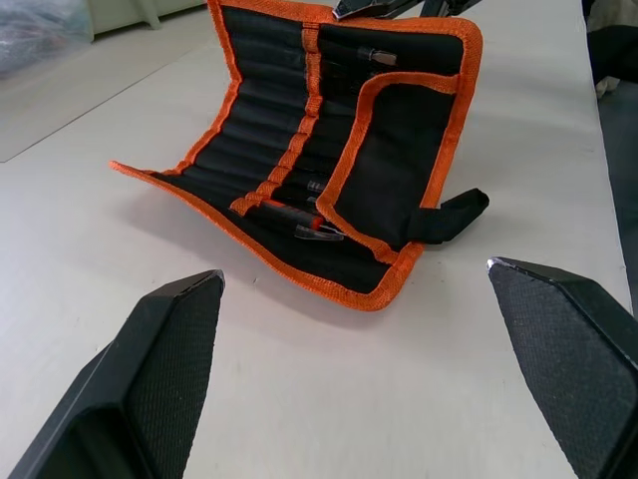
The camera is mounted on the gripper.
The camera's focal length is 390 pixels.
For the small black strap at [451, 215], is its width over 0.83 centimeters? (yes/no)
yes
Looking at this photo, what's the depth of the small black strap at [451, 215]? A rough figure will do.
roughly 0.20 meters
